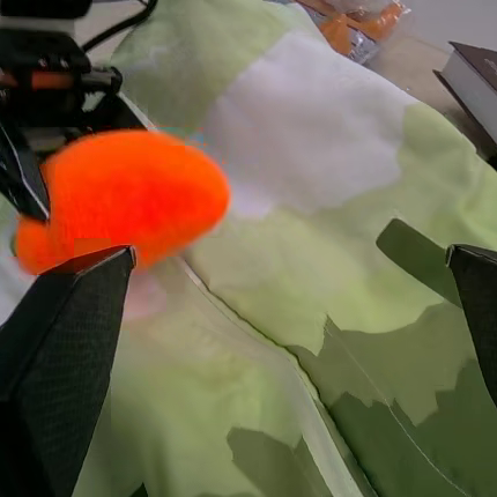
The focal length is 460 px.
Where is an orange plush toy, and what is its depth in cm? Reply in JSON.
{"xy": [145, 191], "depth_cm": 18.0}
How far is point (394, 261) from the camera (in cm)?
27.0
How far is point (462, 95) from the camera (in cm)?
46.7
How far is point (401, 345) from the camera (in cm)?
22.4
